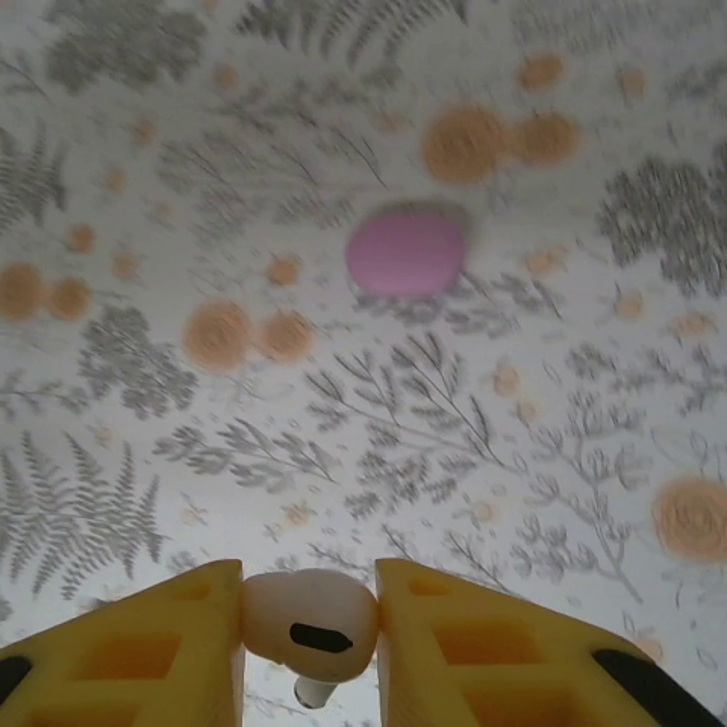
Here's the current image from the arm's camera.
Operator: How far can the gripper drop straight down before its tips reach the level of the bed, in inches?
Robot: 8.8
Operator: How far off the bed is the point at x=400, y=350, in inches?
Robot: 0.0
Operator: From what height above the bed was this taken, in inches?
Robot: 12.5
